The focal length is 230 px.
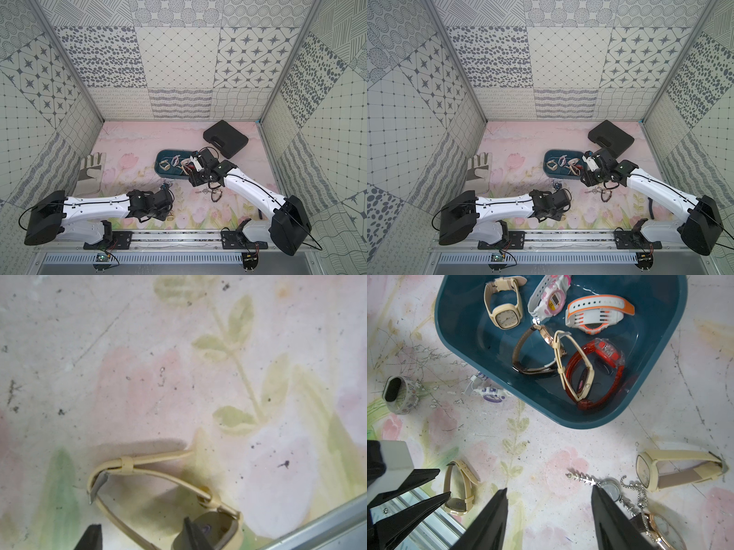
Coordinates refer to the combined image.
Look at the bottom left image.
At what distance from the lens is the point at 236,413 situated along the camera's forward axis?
13.8 cm

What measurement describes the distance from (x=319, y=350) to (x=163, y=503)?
0.120 m

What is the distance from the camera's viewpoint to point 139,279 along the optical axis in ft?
0.349

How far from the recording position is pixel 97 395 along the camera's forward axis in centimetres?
10.9

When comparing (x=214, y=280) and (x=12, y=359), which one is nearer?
(x=12, y=359)

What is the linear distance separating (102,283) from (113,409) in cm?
5.5

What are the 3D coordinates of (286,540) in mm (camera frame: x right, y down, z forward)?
(64, 77, 168)

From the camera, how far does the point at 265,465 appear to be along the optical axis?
0.496 ft

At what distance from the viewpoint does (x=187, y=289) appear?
0.115m

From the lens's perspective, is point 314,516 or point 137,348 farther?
point 314,516

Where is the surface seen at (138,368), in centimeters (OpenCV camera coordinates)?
(-2.3, -2.0, 11.4)

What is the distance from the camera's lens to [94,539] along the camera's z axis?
0.081 m

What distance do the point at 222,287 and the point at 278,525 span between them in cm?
13.8

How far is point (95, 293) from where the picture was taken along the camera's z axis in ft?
0.331

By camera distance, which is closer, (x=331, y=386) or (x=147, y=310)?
(x=147, y=310)

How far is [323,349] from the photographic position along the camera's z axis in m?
0.149

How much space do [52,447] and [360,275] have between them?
187mm
